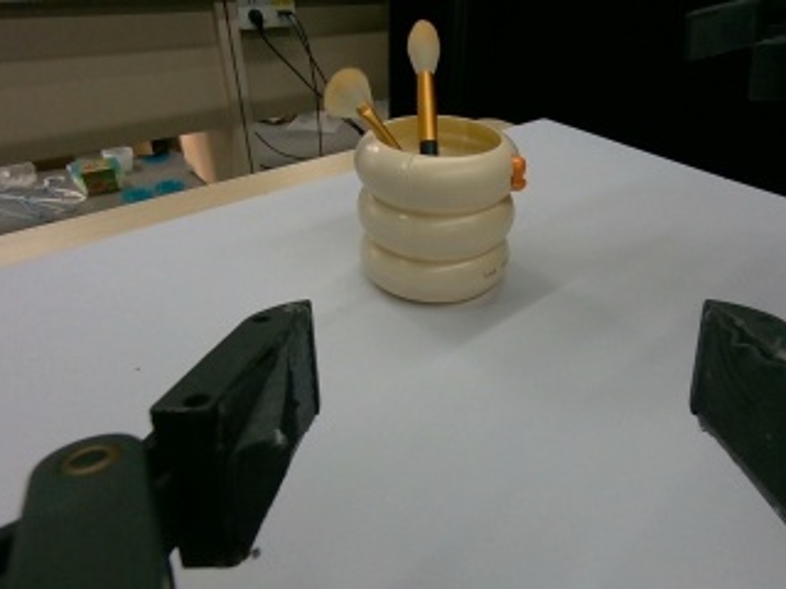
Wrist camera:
1. Is the far-off cream pot more than 20cm in width?
no
